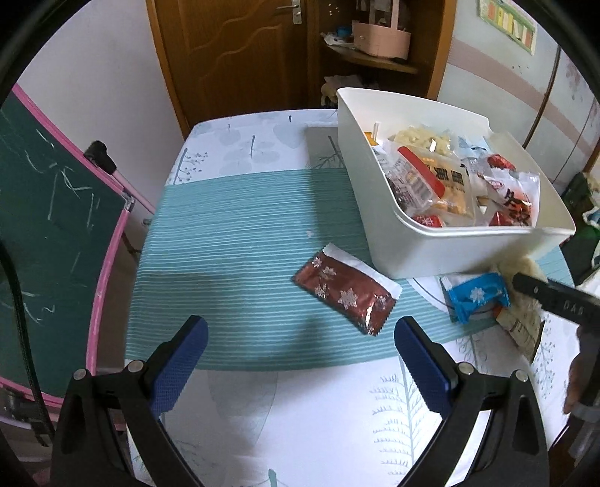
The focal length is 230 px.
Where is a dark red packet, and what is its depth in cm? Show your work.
Position in the image: (343, 290)
Endpoints: (306, 262), (390, 314)
Size in the image = √((390 − 306)² + (314 − 262)²) = 99 px
Actual size ≈ 8.4 cm
Distance from the camera = focal length × actual size ÷ size in the image = 230 × 8.4 ÷ 99 = 19.5 cm
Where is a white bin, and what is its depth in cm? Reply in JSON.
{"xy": [409, 247], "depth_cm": 14.4}
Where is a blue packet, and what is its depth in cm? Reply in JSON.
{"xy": [474, 296], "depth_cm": 16.5}
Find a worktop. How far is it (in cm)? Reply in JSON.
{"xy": [233, 240], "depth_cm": 22.7}
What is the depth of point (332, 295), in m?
0.183
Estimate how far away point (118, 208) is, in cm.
41.6
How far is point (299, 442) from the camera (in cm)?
13.2
